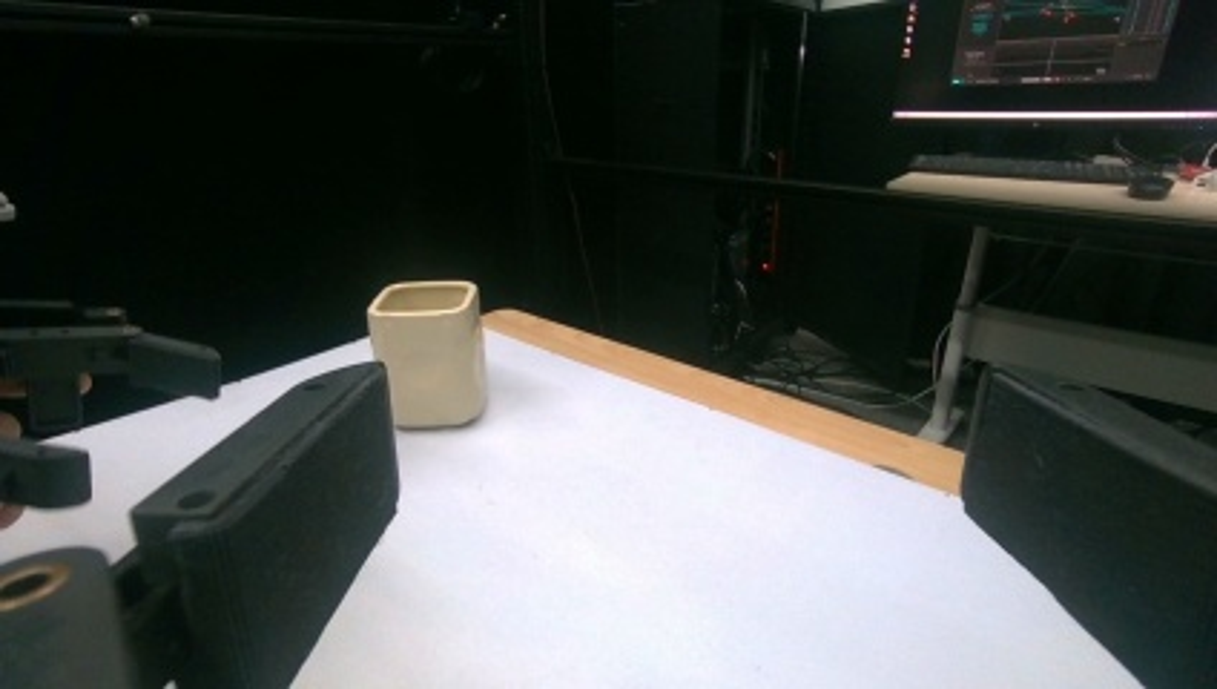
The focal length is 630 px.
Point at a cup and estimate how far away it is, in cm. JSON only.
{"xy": [429, 351], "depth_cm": 50.0}
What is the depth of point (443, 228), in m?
1.565
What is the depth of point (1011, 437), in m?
0.079
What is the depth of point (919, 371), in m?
1.915
